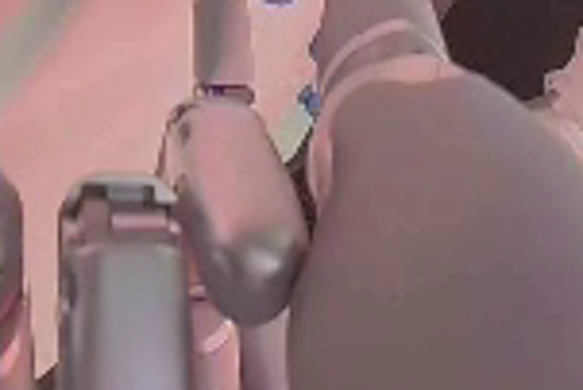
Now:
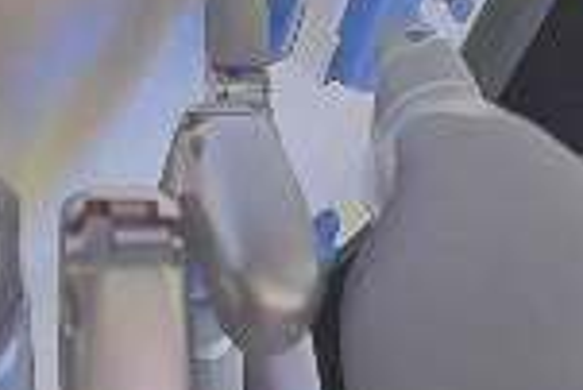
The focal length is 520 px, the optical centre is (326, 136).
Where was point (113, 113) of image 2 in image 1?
out of view
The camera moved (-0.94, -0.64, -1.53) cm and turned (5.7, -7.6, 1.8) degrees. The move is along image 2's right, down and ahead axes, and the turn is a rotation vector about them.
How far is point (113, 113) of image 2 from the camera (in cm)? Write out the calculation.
Same point in image 1: out of view, so can't triangulate
Depth by eye ≈ 14.0 cm
